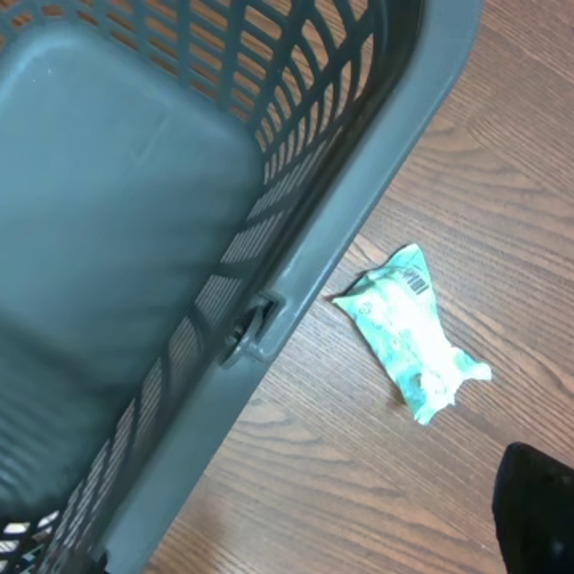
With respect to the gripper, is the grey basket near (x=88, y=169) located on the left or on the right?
left
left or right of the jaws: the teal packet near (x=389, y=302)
right
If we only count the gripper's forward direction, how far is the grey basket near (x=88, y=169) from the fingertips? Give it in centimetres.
34.6 centimetres
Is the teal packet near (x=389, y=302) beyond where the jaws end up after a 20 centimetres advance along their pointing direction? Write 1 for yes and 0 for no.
1
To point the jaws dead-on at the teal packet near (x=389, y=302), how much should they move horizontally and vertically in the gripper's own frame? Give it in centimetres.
right by 14.7 centimetres, then down by 13.1 centimetres
